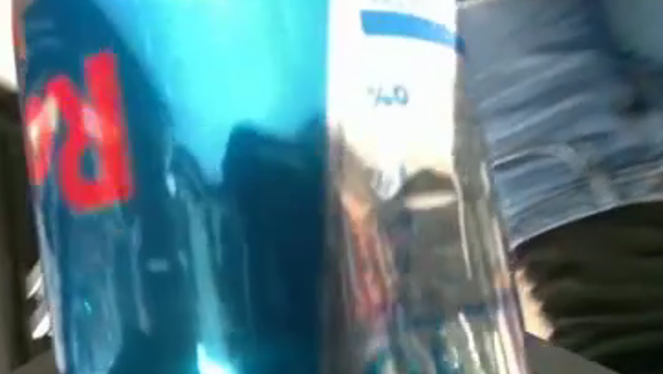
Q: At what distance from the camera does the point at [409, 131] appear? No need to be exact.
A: 7 centimeters
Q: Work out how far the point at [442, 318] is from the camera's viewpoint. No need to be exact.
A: 7 centimeters
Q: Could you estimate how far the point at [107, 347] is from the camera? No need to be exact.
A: 6 centimeters
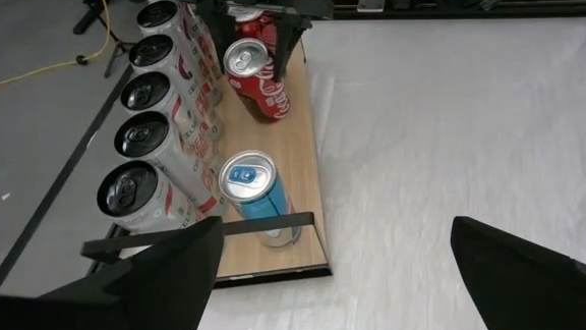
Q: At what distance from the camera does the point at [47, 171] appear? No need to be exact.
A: 175 centimeters
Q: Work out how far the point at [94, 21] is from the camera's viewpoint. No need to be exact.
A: 245 centimeters
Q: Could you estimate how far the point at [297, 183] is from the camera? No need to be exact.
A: 43 centimeters
